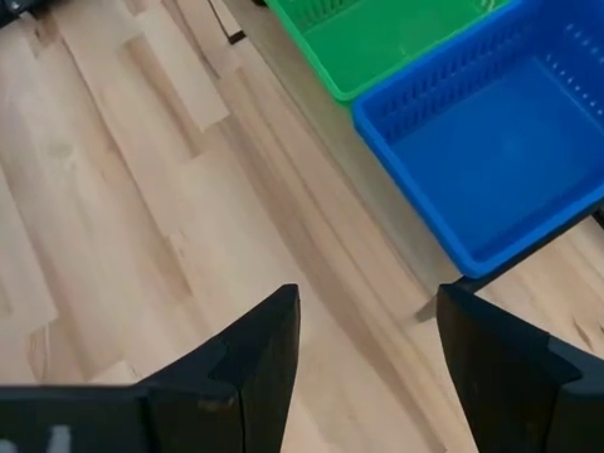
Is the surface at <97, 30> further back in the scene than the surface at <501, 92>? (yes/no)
Yes.
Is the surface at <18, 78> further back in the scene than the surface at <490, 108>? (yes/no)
Yes.
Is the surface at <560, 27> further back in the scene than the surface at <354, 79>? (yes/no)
No.
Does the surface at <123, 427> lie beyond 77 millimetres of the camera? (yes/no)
No.
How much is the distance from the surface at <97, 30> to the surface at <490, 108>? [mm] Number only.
530
